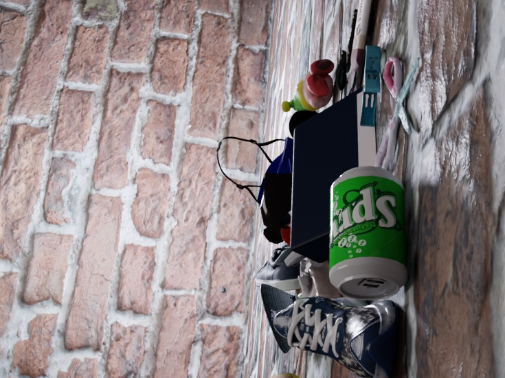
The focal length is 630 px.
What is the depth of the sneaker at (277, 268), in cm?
146.9
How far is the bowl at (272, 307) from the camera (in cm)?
116.4
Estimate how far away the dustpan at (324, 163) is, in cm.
101.7
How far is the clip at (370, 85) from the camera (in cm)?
89.7
